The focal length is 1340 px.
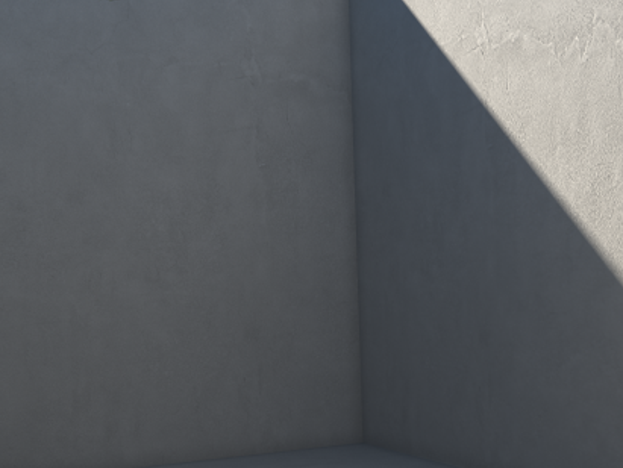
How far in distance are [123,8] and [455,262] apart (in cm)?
206

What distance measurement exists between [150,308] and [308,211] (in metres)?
1.00

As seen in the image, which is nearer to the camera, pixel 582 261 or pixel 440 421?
pixel 582 261

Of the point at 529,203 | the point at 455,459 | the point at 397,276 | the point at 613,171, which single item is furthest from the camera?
the point at 397,276

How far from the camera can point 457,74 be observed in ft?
20.5

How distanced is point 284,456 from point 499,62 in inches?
91.1

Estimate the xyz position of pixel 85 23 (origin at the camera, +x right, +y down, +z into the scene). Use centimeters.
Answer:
(-109, -101, 662)

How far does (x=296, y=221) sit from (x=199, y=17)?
1.15 meters

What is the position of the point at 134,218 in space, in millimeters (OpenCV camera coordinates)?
(-874, -72, 6697)

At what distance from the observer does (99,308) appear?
6.61 metres

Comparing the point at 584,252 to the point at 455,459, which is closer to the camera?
the point at 584,252

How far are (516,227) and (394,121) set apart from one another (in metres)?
1.20

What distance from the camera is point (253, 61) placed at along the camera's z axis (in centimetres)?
699

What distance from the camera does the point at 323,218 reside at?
281 inches

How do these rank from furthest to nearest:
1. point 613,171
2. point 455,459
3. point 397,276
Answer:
point 397,276
point 455,459
point 613,171

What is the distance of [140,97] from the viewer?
672cm

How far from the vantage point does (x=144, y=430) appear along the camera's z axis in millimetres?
6697

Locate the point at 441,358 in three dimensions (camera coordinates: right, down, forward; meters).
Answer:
(0.63, 0.60, 6.44)

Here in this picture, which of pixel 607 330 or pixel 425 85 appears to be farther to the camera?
pixel 425 85

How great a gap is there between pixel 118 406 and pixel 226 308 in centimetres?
74

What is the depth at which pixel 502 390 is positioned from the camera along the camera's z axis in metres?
5.96

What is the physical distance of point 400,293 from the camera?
6.79m

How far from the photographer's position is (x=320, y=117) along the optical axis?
281 inches
